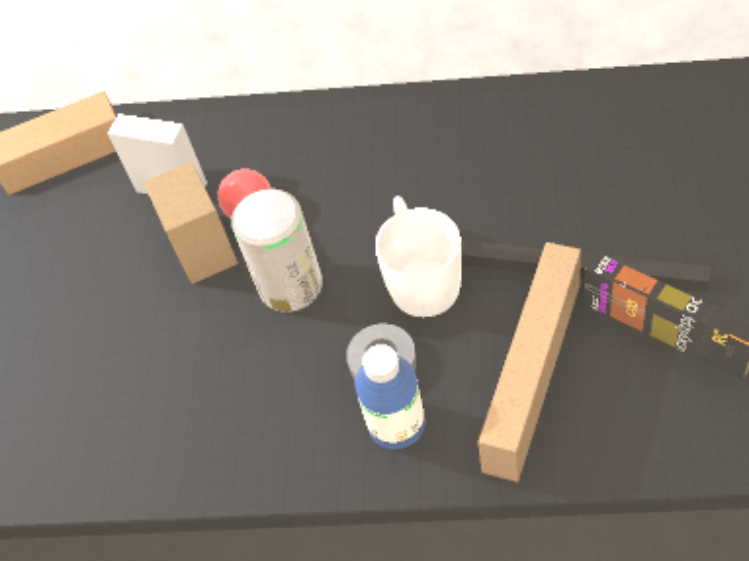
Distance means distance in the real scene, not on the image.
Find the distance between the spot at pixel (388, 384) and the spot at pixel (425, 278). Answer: Approx. 13.1 cm
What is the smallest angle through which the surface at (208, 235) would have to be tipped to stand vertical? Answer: Approx. 0°
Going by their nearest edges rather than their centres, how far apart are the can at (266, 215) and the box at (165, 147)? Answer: Approx. 12.8 cm
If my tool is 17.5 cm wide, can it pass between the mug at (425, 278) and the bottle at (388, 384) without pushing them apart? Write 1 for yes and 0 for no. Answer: 0
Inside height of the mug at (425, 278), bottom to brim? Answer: Approx. 7.7 cm
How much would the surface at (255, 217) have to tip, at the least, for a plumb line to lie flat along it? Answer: Approx. 90°
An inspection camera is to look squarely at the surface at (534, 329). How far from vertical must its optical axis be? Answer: Approx. 0°
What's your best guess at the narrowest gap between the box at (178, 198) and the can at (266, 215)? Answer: Approx. 3.3 cm
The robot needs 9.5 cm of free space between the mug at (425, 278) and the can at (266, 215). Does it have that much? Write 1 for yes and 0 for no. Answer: 0
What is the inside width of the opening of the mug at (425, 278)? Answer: Approx. 7.6 cm
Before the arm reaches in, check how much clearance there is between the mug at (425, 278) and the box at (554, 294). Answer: Approx. 7.3 cm
